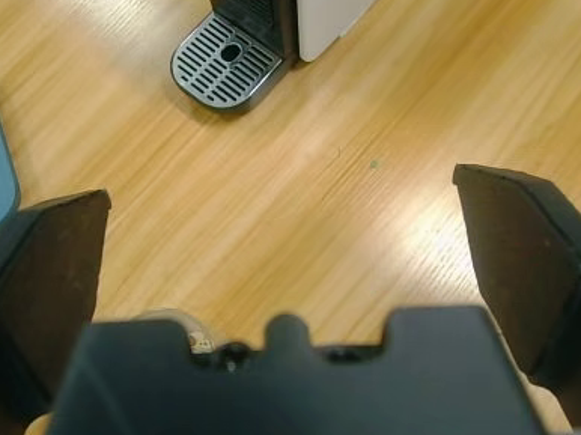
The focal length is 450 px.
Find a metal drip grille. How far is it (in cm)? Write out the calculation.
Pixel: (222, 66)
Edges: (199, 99), (246, 33)
Size in pixels = √((246 − 199)² + (99 − 33)²) = 81 px
Real size ≈ 7.4 cm
Depth = focal length × real size ÷ size in pixels = 450 × 7.4 ÷ 81 = 41.1 cm
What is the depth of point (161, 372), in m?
0.052
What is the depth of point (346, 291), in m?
0.354
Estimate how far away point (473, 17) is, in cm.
41.3
